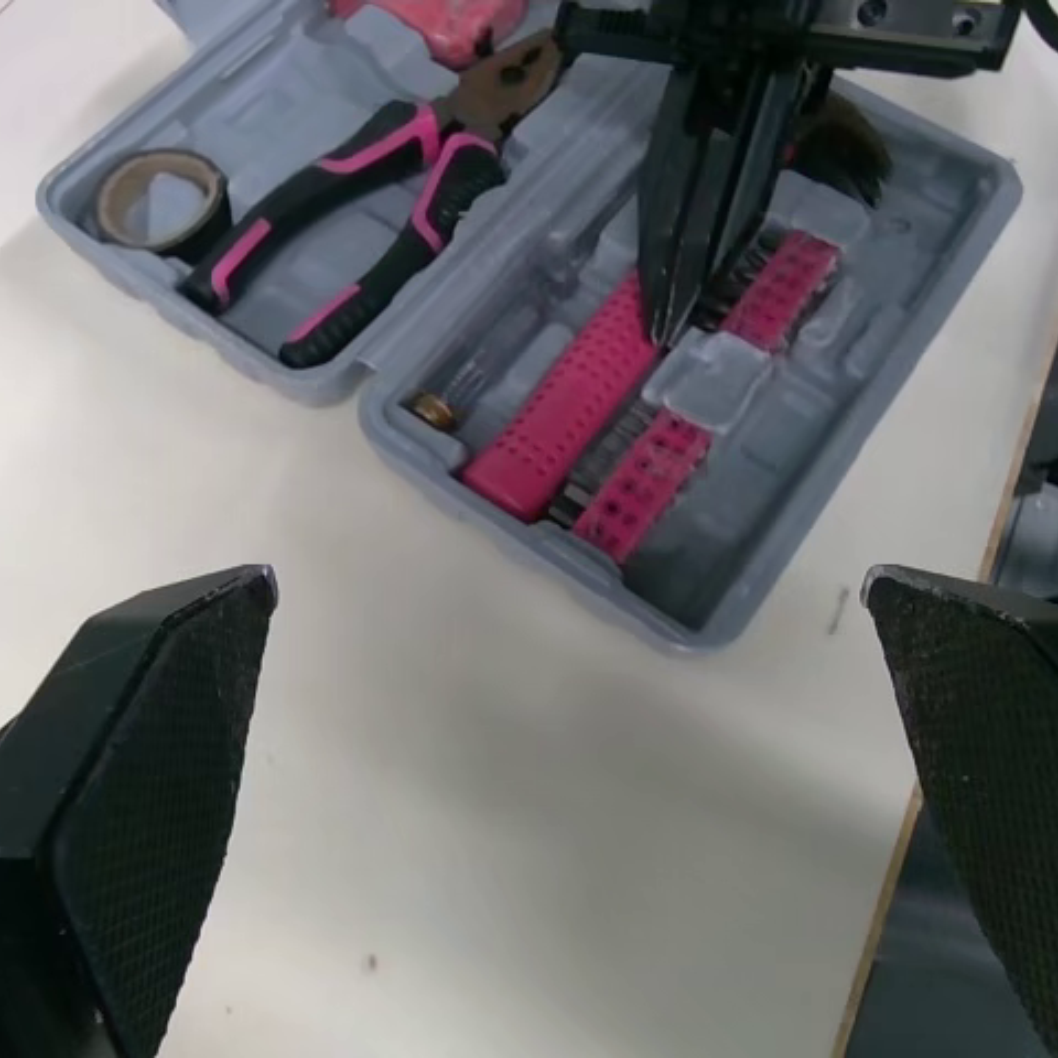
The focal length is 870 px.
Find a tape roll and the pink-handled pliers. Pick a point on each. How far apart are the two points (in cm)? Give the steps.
Tape roll: pixel (124, 192), depth: about 27.4 cm
Pink-handled pliers: pixel (452, 133), depth: about 28.5 cm
Difference in the image plane: about 10.7 cm
Depth difference = 28.5 - 27.4 = 1.1 cm
Total distance = sqrt(difference in the image plane^2 + depth difference^2) = sqrt(10.7^2 + 1.1^2) = 10.8 cm
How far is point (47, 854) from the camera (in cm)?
5.6
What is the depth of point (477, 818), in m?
0.214
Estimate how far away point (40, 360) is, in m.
0.263
